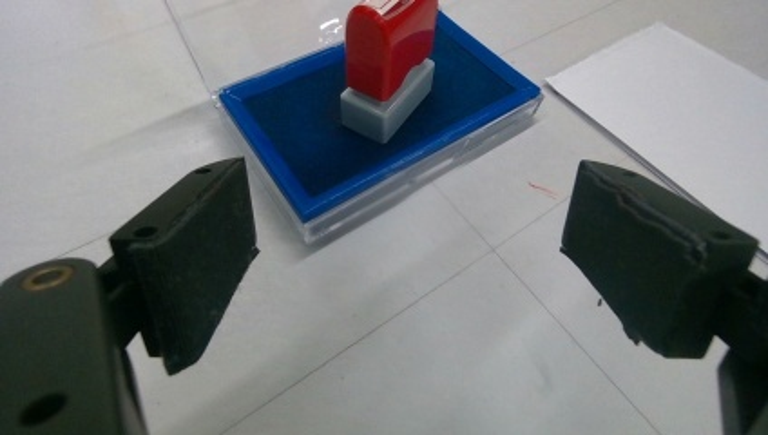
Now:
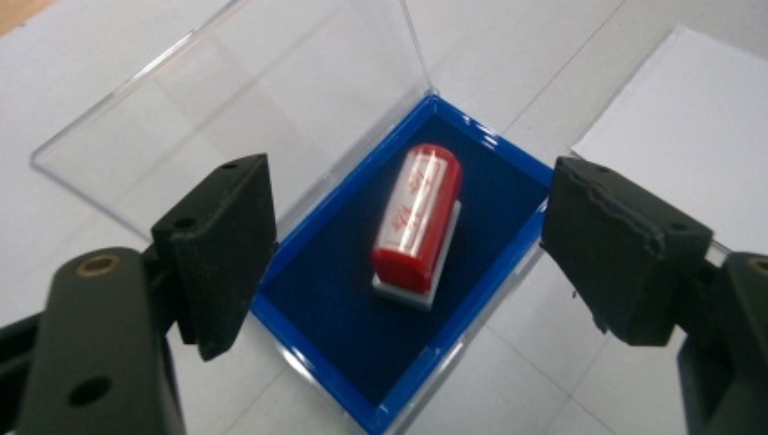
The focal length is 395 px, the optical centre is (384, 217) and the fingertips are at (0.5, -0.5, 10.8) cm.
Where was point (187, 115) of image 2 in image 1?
out of view
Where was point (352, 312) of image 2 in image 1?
[316, 131]
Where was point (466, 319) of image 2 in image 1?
[413, 156]
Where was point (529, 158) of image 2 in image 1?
[502, 62]
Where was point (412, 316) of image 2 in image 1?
[368, 144]
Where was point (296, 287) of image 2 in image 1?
[273, 104]
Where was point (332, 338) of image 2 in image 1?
[292, 144]
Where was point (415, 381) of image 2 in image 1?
[353, 186]
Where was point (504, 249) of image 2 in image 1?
[463, 117]
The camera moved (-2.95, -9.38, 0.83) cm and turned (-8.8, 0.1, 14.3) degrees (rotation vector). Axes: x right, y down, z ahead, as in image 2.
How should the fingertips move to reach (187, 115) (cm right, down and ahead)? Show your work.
In image 1: out of view, so can't triangulate
Estimated depth: about 22.2 cm
Right of the camera = (x - centre x) * depth / focal length = (187 - 384) * 22.2 / 395 = -11.1 cm
Down from the camera = (y - centre y) * depth / focal length = (115 - 217) * 22.2 / 395 = -5.7 cm
Offset = (right, down, depth) - fingertips = (-11.1, -5.7, 22.2) - (0.5, -0.5, 10.8) = (-11.6, -5.2, 11.4) cm
Is that point where the fingertips would close? no
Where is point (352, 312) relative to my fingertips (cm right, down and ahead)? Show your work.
In image 1: (316, 131)
Lens distortion: small
Corrected for the turn = (316, 131) rotated by (8.8, -0.1, -14.3) degrees = (285, 86)
Parallax in y = 86 - 312 = -226 px
Pixels from centre = 86 - 217 = -131 px
Depth = (focal length * move down - pixels from centre * move ahead) / parallax = (395 * (-9.38) - (-131) * 0.83) / (-226) = (-3705.1 - (-108.73)) / (-226) = -3596.37 / (-226) = 15.9 cm
Right of the camera = (x - centre x) * depth / focal length = (352 - 384) * 15.9 / 395 = -1.3 cm
Down from the camera = (y - centre y) * depth / focal length = (312 - 217) * 15.9 / 395 = 3.8 cm
Offset = (right, down, depth) - fingertips = (-1.3, 3.8, 15.9) - (0.5, -0.5, 10.8) = (-1.8, 4.3, 5.1) cm
Is that point where the fingertips would close? no
